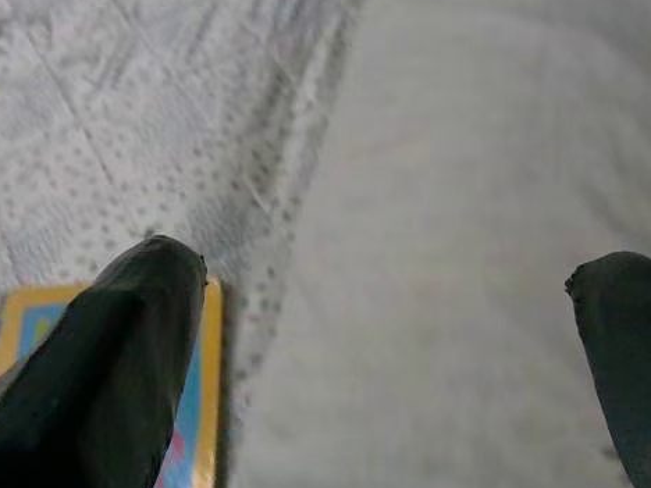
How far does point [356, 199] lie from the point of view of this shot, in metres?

Around 0.317 metres

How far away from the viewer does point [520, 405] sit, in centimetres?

Around 23.1 centimetres

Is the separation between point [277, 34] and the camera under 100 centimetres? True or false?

True

